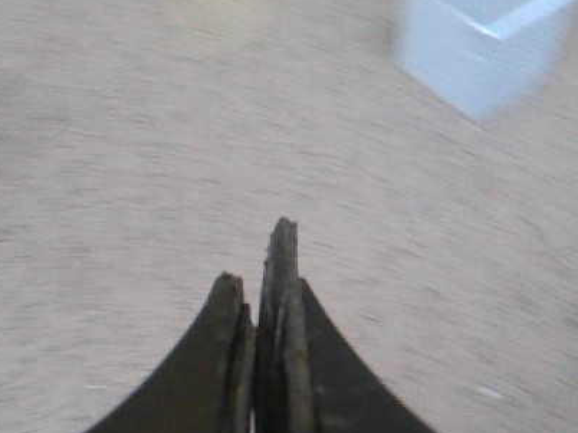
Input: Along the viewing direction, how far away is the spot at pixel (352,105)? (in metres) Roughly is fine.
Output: about 0.40 metres
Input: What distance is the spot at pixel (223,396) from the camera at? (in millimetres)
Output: about 80 millimetres
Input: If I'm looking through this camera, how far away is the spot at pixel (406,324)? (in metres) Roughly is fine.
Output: about 0.31 metres
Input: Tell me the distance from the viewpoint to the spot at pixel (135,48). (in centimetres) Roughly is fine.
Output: about 43 centimetres
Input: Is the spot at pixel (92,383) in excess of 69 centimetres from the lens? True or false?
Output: false
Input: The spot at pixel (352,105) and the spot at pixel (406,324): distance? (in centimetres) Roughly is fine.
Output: about 14 centimetres
